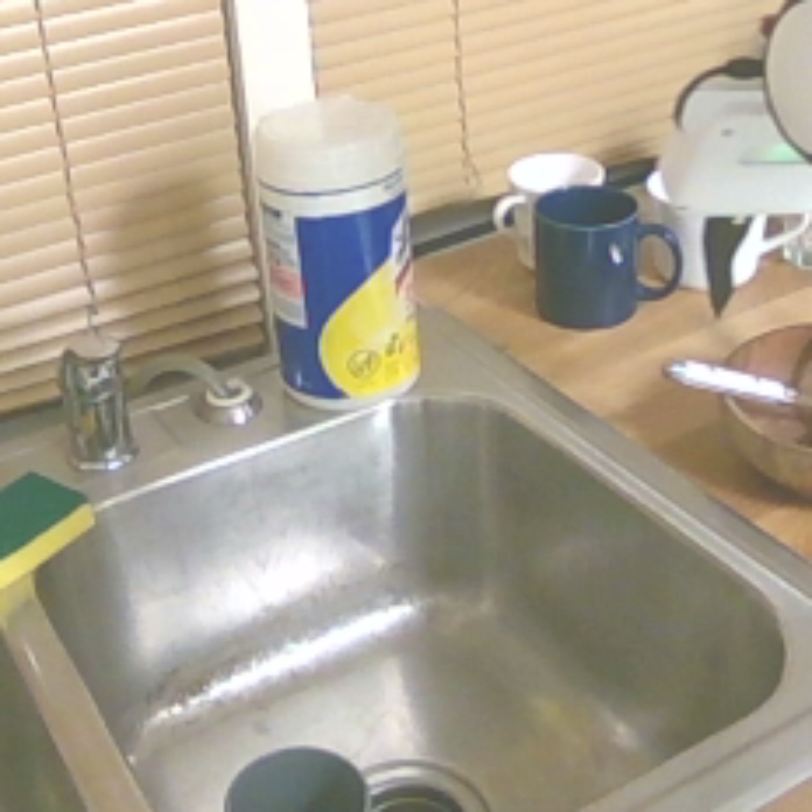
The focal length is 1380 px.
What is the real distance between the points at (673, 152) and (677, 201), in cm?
2.7
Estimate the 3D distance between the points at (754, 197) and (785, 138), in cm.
4.2
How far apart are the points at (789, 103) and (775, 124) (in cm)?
13.7
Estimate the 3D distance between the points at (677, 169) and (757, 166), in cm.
4.2
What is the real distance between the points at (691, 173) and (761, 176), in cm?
3.9
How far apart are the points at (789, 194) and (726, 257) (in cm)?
6.0
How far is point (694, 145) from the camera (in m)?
0.708
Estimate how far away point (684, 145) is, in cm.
71.4
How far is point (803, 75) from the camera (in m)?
0.553
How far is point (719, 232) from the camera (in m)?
0.766
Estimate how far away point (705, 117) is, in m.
0.701
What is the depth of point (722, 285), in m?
0.797
